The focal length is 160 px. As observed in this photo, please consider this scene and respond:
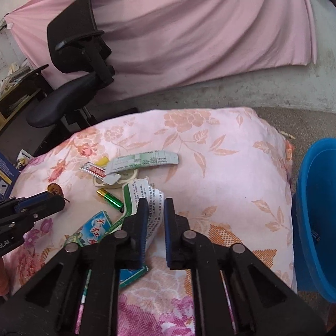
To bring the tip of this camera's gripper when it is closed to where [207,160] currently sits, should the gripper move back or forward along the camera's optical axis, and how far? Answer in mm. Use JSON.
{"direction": "forward", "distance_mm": 33}

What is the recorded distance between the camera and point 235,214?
0.12 metres

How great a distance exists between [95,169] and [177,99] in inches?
38.13

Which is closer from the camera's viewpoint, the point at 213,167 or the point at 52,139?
the point at 213,167

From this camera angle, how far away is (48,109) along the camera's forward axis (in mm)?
461

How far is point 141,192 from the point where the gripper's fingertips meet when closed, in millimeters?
17

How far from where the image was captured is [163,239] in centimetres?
11.6

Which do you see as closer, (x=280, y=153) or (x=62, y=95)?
(x=280, y=153)

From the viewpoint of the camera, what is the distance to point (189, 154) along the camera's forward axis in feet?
0.57

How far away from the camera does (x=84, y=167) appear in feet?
0.59

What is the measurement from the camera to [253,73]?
75.4cm

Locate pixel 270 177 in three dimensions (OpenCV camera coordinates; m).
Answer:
(0.101, 0.010, 0.131)

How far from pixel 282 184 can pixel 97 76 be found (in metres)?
0.71

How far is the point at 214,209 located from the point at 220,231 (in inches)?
0.82

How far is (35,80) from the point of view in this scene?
1.968 ft

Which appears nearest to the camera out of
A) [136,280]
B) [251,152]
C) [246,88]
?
[136,280]

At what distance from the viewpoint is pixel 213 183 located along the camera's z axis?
0.471 ft

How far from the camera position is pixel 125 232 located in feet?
0.25

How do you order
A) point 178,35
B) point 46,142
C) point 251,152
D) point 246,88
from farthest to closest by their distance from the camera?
point 46,142 > point 246,88 > point 178,35 > point 251,152

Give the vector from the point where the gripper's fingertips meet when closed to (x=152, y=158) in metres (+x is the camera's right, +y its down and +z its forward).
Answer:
(-0.007, -0.044, 0.040)

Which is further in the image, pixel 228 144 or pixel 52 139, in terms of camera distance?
pixel 52 139

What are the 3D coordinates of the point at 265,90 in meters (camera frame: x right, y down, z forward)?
(0.665, -0.506, 0.828)

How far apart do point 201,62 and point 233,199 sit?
33.33 inches

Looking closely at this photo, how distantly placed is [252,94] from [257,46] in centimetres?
36.5

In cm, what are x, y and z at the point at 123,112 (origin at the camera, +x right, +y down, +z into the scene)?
(-31.1, -39.5, 104.4)

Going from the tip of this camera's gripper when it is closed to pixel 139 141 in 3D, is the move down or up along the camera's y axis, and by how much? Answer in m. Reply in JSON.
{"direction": "up", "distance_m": 0.069}

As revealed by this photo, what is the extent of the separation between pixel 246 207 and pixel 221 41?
0.86 m
